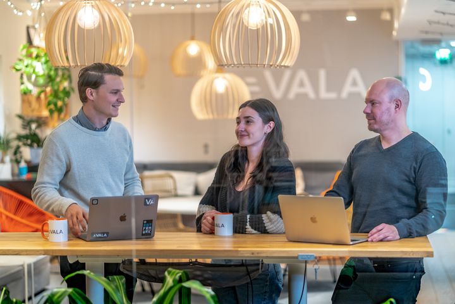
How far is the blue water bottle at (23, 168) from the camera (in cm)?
672.3
